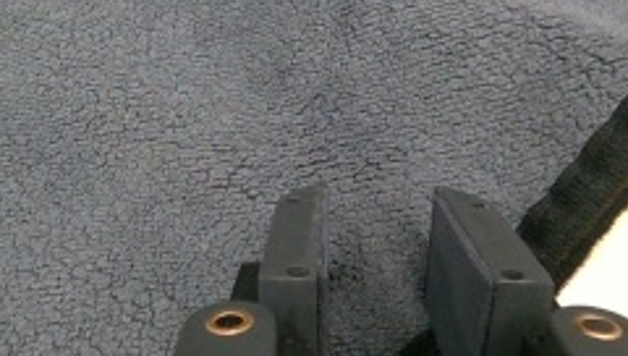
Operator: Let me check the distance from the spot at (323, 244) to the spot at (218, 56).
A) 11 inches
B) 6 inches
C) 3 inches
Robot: C
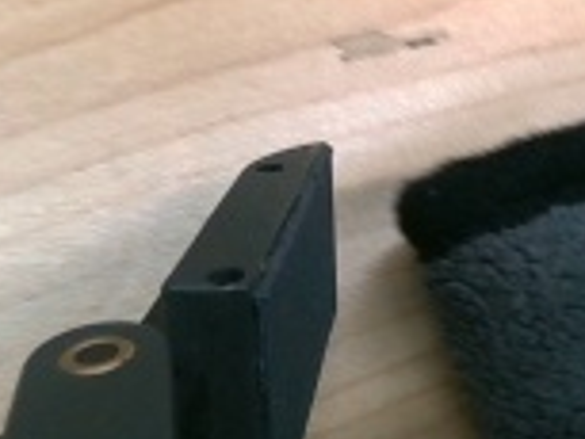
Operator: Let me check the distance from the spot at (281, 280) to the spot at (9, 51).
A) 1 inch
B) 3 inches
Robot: B
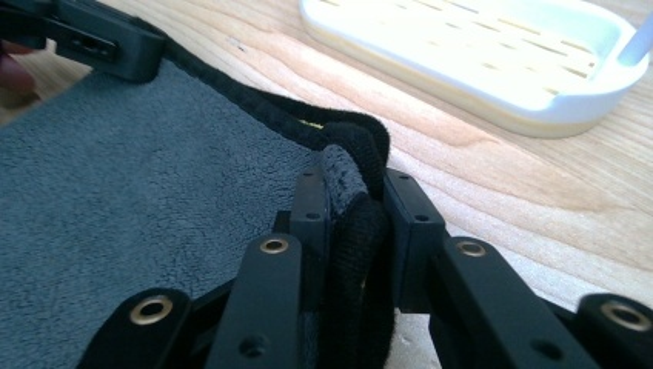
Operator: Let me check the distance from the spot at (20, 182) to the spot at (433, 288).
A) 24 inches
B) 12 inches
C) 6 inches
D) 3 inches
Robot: C
